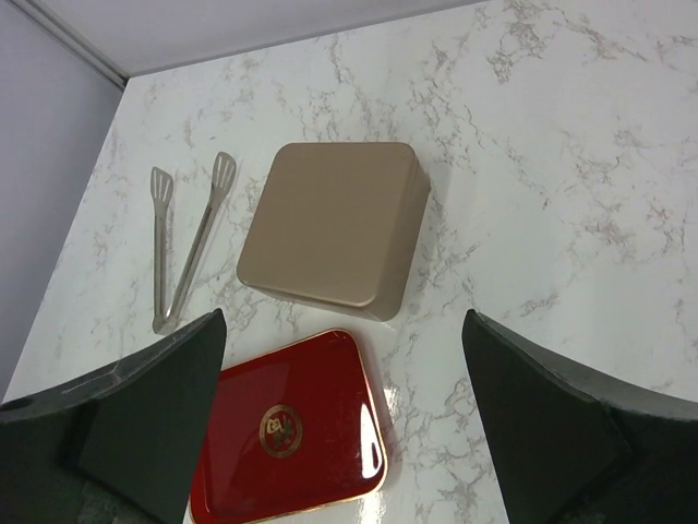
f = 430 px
Do you know how wide the tan box is, in centimetres?
19.0

